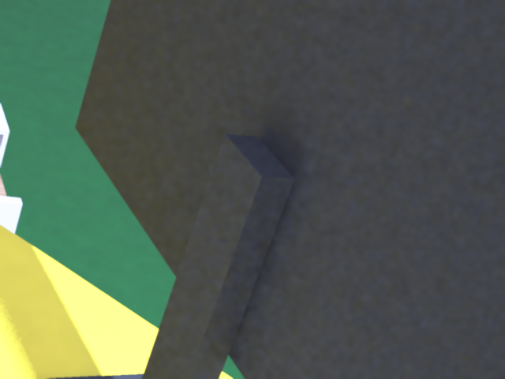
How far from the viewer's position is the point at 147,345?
1.063 metres

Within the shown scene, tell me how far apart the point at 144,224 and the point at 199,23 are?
0.169 meters

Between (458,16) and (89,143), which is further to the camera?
(89,143)

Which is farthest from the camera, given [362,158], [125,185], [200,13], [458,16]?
[125,185]

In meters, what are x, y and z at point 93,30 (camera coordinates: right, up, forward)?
(-0.562, 0.562, 4.292)

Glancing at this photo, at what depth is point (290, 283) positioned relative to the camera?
30.72 inches

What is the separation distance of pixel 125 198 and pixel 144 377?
165 mm

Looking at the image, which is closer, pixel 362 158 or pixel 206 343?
pixel 362 158

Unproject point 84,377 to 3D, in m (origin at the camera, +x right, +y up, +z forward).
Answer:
(-0.135, -0.152, 0.978)

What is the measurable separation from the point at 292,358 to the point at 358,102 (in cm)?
17.2

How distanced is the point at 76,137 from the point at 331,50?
2817 mm

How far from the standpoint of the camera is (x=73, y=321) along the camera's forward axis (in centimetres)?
105.9

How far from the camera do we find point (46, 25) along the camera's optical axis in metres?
4.191

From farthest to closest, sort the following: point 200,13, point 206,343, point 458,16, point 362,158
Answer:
point 200,13 > point 206,343 > point 362,158 > point 458,16

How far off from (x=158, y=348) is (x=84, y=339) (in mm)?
185

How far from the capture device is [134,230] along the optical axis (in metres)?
3.151

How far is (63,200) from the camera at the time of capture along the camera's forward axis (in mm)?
3168

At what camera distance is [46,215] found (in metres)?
3.077

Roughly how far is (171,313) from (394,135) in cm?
24.4

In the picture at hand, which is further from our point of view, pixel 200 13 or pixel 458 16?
pixel 200 13

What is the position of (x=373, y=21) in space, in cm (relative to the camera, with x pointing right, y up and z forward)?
(7.1, 9.9, 71.7)

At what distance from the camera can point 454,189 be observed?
65.2 cm

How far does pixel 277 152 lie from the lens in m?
0.799
